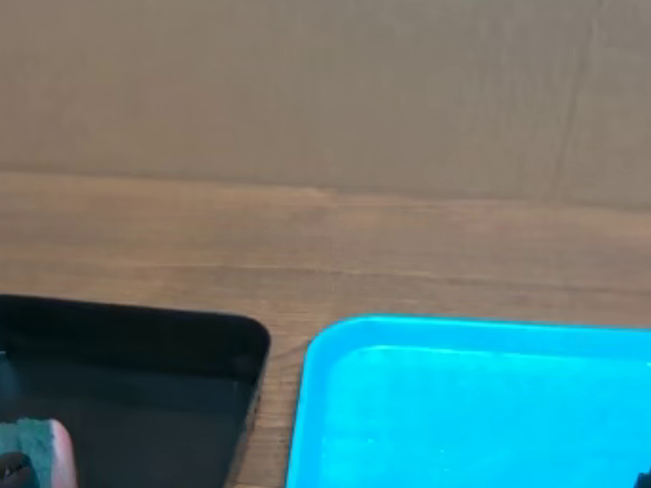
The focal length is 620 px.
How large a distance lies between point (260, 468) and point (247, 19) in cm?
41.1

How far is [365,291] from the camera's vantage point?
1.491ft

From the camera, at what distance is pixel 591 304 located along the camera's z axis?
44.4 cm

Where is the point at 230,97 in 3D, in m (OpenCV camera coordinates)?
(-0.091, -0.140, 0.600)

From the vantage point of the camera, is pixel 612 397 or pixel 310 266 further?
pixel 310 266

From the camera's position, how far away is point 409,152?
0.609 m

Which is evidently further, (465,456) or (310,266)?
(310,266)

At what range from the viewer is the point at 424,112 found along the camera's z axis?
590 millimetres

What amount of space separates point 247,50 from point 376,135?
145 mm

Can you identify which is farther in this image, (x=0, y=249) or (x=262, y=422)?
(x=0, y=249)

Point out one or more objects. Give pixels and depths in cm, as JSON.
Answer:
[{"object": "narrow black tray", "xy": [111, 344], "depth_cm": 36.7}]

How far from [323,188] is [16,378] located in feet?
1.121

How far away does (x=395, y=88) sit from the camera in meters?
0.582

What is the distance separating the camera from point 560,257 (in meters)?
0.507

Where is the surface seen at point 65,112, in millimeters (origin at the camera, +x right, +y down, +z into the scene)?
(-259, -130, 624)

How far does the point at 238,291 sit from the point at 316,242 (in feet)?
0.314

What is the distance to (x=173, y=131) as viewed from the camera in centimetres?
62.2

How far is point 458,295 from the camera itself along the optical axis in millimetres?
453
